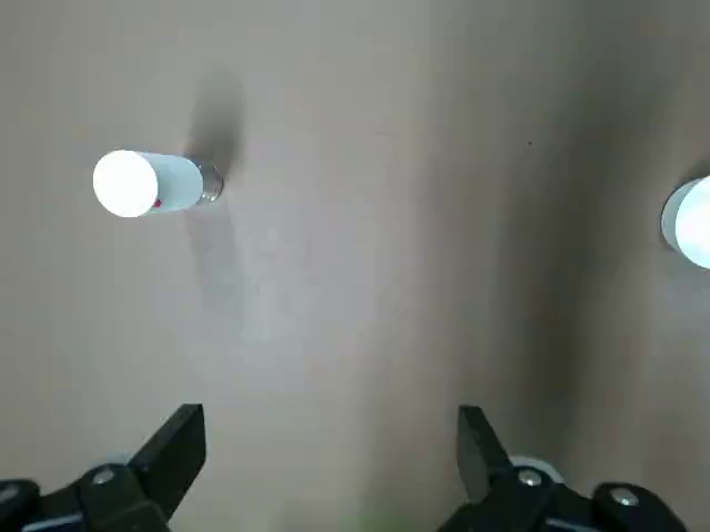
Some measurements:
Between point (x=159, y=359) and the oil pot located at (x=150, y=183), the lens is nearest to the oil pot located at (x=150, y=183).
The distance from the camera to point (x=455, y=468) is 25.0 in.
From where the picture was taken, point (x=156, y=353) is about 23.8 in away.
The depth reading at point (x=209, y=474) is 25.3 in.
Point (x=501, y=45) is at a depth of 20.4 in.
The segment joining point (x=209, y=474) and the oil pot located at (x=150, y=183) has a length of 18.4 in.
